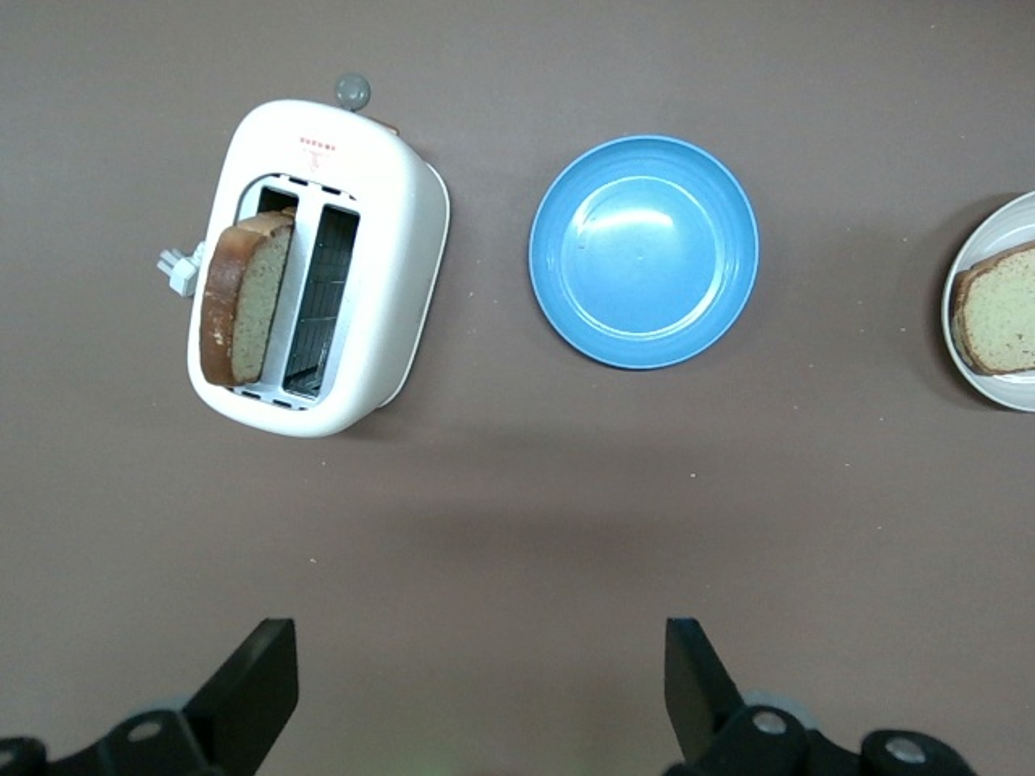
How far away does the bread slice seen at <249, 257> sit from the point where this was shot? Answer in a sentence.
The estimated depth of the bread slice seen at <249, 257> from the camera is 357 mm.
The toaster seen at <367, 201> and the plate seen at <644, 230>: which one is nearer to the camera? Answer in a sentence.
In the comparison between the toaster seen at <367, 201> and the plate seen at <644, 230>, the closer to the camera is the toaster.
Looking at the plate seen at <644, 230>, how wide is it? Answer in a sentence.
The physical width of the plate seen at <644, 230> comes out to 198 mm.
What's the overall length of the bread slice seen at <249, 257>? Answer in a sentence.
The span of the bread slice seen at <249, 257> along its longest direction is 105 mm.
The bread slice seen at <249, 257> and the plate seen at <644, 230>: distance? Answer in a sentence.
The bread slice seen at <249, 257> and the plate seen at <644, 230> sit about 335 mm from each other.
